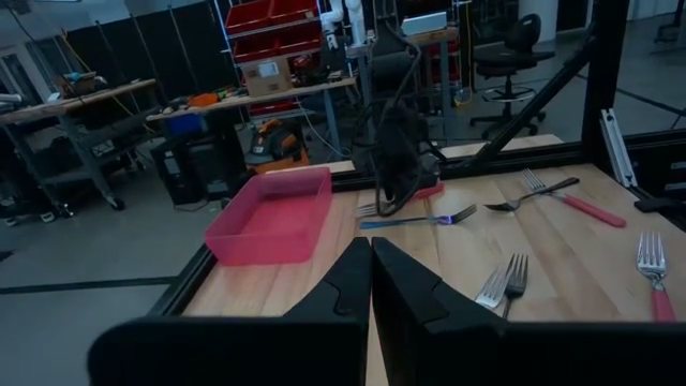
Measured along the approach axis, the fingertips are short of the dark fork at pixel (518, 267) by 30.9cm.
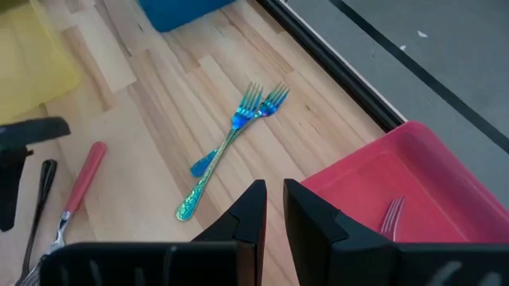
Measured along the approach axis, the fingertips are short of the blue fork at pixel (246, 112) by 26.5cm.
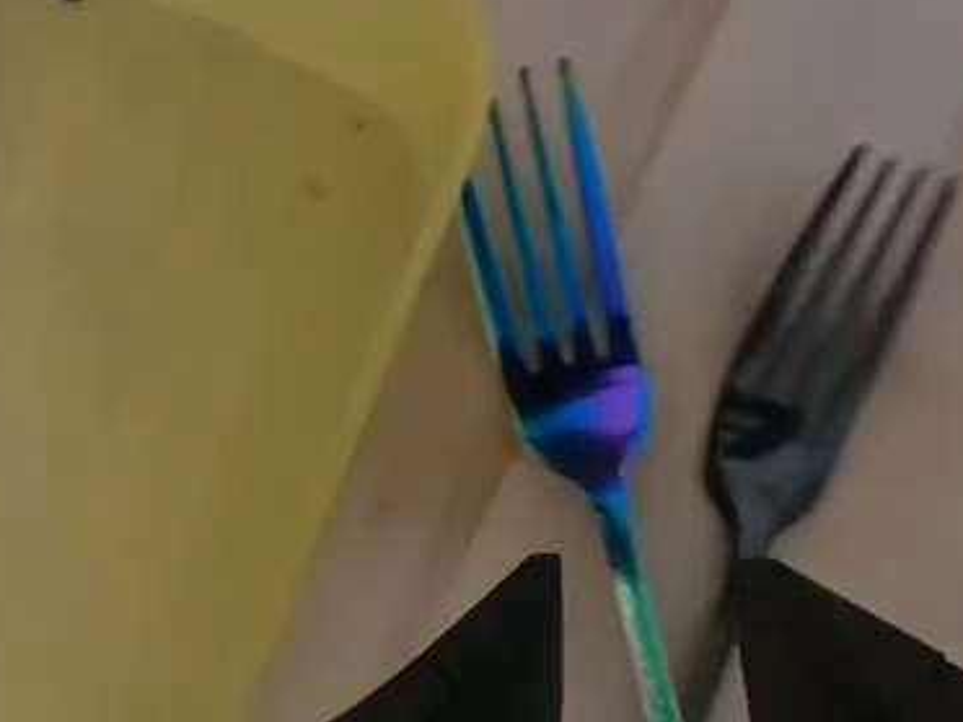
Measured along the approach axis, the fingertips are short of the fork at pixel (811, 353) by 5.5cm.
